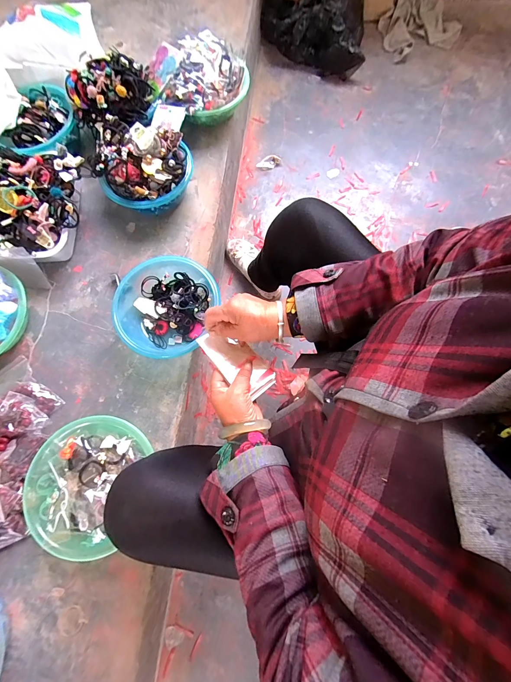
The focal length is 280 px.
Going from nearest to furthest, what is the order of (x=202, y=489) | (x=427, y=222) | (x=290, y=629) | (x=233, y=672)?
(x=290, y=629) → (x=202, y=489) → (x=233, y=672) → (x=427, y=222)

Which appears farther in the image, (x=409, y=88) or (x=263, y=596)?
(x=409, y=88)

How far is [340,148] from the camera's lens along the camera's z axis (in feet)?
3.412

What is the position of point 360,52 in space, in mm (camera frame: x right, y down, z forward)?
(411, -1125, 1101)

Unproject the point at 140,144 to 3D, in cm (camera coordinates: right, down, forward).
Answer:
(-26.6, -45.4, 65.4)

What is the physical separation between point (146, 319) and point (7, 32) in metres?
0.841

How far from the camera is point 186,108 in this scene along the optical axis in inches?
28.29

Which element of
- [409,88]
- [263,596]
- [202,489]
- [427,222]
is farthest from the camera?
[409,88]

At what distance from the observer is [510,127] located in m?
1.034

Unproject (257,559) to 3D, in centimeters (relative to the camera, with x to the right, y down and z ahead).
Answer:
(0.2, 22.4, 29.0)

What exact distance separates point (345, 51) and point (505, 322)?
144.1 centimetres

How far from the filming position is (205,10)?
976mm

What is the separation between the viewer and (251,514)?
0.317m

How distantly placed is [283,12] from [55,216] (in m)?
1.221

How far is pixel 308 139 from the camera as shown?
1057mm

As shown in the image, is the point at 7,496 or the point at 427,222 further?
the point at 427,222

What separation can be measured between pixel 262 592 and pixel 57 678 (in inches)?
22.18

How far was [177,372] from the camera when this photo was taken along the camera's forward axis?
638 mm

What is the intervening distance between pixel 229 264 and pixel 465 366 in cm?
81.6

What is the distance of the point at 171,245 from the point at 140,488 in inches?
22.39

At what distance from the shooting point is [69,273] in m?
0.707

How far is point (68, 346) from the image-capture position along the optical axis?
65.7 centimetres
